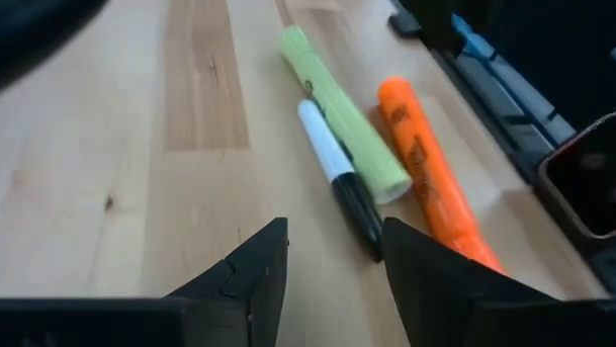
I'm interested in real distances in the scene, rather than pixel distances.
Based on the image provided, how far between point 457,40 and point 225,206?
0.229 metres

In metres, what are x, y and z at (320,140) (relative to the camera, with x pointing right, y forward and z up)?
(0.006, 0.153, 0.015)

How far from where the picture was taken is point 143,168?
13.3cm

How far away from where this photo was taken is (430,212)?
0.138 metres

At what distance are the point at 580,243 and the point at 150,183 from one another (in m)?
0.192

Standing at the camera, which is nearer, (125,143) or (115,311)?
(115,311)

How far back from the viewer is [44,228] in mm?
111

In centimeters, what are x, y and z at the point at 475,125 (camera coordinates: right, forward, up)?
(10.0, 19.5, 2.8)

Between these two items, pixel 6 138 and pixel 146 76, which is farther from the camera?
pixel 146 76

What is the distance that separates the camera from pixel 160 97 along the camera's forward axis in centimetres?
15.9

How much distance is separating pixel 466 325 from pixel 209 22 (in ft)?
0.703

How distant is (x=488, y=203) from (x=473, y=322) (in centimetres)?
11.6

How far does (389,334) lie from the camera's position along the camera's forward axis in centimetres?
11.2

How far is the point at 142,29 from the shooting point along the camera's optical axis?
0.624 ft

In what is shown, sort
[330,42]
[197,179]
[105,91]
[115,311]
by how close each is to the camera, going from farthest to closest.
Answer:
[330,42] → [105,91] → [197,179] → [115,311]

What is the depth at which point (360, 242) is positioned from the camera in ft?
0.431

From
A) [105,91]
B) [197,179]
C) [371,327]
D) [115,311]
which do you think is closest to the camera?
[115,311]

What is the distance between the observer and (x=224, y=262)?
0.072 meters

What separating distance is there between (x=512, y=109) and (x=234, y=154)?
0.590 ft

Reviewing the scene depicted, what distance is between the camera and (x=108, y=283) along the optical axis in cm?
10.4

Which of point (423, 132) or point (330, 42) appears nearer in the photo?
point (423, 132)

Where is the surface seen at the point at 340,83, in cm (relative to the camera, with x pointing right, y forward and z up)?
(1.9, 19.5, 5.3)

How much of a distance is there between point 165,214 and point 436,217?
10.8cm
